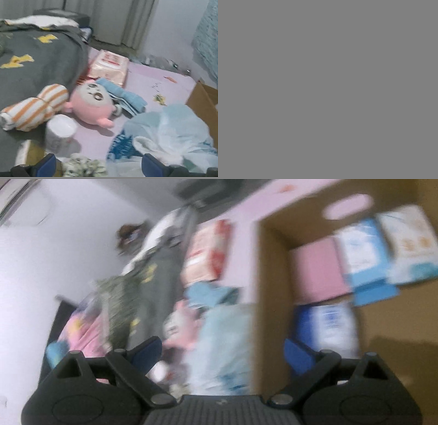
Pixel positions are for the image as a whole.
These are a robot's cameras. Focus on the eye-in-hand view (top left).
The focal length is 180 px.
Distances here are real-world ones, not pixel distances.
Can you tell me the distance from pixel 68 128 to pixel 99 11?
89.06 inches

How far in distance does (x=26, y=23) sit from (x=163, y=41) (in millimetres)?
1788

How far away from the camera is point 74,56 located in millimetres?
509

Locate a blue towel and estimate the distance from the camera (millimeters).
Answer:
[121, 95], 435 millimeters

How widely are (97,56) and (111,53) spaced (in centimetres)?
7.1

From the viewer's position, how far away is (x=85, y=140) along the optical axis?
0.338 m

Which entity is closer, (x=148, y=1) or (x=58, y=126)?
(x=58, y=126)

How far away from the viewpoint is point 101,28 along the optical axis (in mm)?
2365

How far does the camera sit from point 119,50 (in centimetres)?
229.1

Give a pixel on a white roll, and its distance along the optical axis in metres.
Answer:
(61, 133), 0.260 metres

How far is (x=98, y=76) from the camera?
0.510 m

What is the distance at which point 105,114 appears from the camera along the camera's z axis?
13.97 inches

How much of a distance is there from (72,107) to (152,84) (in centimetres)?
35.5

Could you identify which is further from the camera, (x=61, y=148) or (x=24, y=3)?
(x=24, y=3)

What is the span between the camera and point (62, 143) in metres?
0.265

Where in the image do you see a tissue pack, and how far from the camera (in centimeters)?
(109,66), 52.7 centimeters

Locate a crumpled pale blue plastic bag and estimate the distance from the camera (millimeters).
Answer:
[164,133], 275 millimeters

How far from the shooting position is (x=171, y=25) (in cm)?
198.9

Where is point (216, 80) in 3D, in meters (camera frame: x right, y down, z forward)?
(1.019, -0.112, 1.492)

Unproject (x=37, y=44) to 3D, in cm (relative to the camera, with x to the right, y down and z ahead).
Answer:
(-19.4, -12.7, 45.8)

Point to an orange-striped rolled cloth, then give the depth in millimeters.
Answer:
(35,109), 241 millimeters

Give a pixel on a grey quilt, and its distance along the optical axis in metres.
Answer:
[13, 86], 0.290 metres
